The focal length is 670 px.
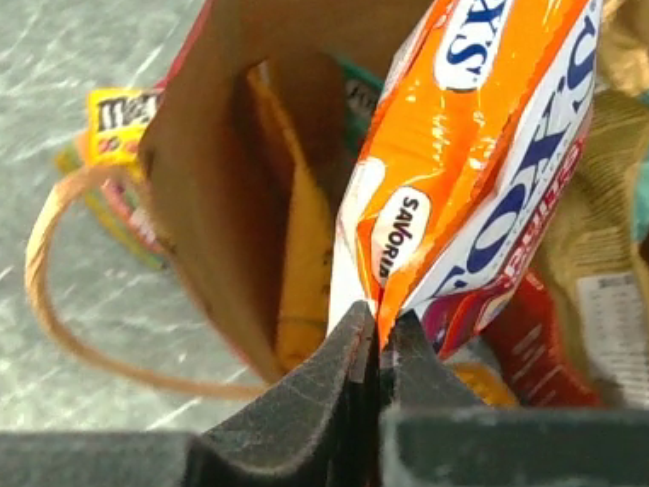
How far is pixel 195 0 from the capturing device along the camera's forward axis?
0.616m

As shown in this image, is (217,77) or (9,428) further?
(9,428)

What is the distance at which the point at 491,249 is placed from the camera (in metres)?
0.148

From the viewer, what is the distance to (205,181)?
0.298 meters

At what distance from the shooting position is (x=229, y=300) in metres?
0.279

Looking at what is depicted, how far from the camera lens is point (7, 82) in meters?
0.620

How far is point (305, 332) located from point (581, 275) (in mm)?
160

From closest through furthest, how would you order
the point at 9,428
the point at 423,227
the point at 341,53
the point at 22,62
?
the point at 423,227 → the point at 341,53 → the point at 9,428 → the point at 22,62

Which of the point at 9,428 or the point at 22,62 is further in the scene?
the point at 22,62

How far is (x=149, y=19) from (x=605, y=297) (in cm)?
47.0

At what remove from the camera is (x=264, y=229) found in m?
0.363

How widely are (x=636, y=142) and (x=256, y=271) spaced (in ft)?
0.656

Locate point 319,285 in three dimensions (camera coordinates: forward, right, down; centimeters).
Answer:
(32.0, -0.2, 2.0)

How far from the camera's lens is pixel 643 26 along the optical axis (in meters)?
0.316

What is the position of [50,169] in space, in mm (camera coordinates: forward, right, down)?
(582, -224, -61)

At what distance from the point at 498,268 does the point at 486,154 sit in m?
0.038

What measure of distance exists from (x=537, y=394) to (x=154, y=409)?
0.279m

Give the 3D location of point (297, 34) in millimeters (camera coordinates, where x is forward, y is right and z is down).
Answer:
(340, -13, -105)

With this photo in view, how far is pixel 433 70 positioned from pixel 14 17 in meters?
0.613

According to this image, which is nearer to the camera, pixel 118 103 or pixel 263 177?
pixel 263 177

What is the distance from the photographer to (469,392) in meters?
0.092

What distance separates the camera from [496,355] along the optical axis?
1.273ft

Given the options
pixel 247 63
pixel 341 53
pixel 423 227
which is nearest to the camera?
pixel 423 227
